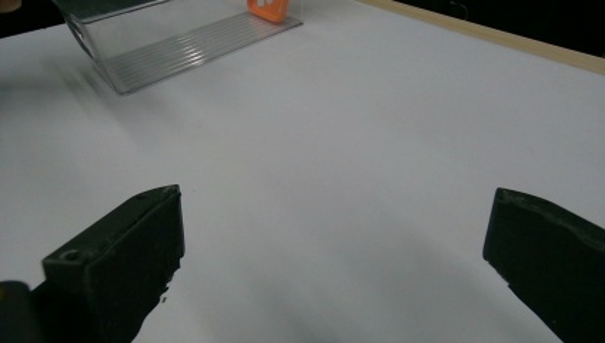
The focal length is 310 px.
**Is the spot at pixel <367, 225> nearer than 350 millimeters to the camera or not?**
yes

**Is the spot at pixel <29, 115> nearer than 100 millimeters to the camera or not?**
no

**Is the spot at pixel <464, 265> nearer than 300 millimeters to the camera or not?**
yes

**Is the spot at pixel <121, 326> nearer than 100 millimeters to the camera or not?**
yes

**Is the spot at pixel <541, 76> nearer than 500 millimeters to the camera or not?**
yes

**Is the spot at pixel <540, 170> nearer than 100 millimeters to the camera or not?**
no

